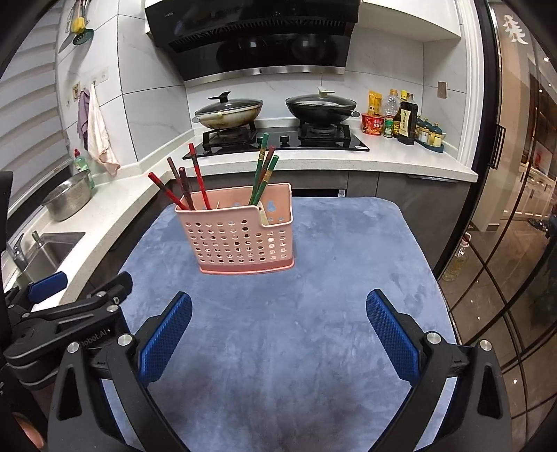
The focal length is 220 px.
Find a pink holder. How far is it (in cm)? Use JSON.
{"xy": [229, 239], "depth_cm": 34.2}
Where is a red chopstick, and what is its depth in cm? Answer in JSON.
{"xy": [153, 178], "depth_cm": 25.8}
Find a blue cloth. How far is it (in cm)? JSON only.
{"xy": [279, 361], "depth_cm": 26.5}
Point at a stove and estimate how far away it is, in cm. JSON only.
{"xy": [306, 137], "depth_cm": 85.7}
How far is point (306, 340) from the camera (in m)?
0.29
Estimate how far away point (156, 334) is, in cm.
6.8
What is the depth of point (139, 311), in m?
0.33
